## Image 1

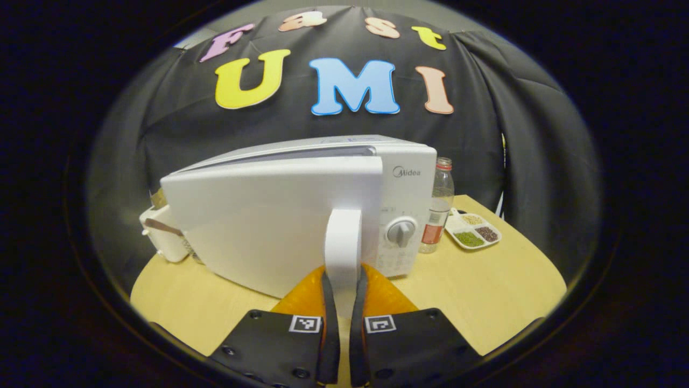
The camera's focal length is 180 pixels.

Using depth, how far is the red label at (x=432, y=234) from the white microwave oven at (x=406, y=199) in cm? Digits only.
19

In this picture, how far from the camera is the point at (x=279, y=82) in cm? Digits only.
50

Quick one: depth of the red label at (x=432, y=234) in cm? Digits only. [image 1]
32

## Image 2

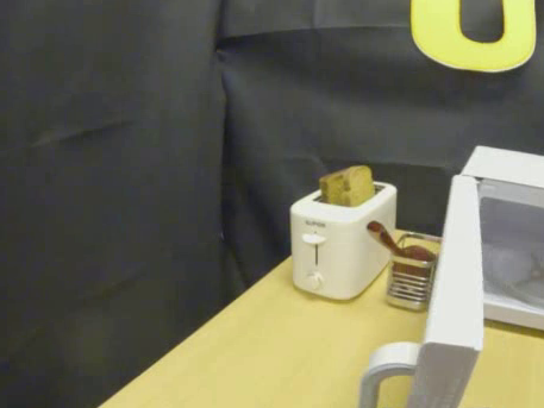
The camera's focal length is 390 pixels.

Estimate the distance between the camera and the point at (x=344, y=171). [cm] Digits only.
69

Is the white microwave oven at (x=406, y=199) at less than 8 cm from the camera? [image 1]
nope

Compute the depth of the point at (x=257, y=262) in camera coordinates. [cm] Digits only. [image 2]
116

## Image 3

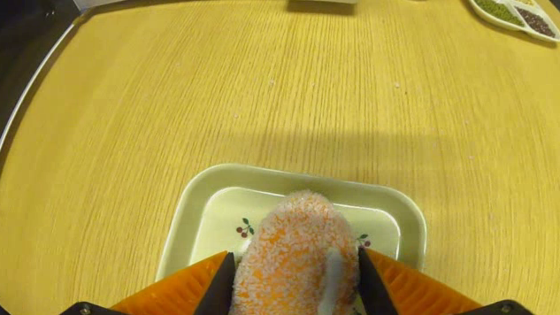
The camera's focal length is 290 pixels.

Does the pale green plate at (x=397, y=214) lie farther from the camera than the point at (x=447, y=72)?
nope

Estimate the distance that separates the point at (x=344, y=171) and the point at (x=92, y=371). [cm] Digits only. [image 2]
75

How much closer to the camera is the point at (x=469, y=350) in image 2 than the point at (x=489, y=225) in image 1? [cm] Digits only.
22

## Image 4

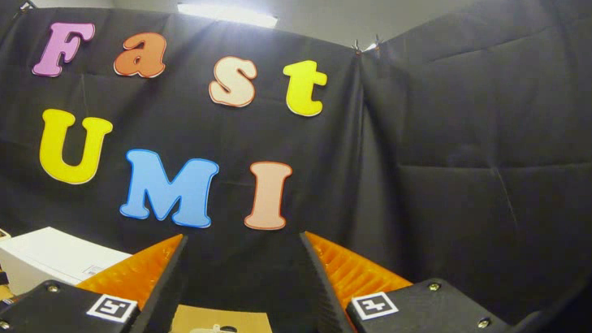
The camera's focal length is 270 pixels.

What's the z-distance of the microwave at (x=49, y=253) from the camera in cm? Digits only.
42

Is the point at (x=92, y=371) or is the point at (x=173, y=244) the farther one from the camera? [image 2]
point at (x=173, y=244)

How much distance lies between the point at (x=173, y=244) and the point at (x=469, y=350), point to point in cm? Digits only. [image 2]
85

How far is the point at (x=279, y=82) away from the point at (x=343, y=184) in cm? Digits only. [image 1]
70

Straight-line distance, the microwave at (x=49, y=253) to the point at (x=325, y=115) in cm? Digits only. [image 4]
115

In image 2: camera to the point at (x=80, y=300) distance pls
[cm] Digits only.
73

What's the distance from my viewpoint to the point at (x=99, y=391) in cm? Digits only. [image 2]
74

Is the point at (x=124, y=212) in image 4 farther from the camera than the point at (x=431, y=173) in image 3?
yep

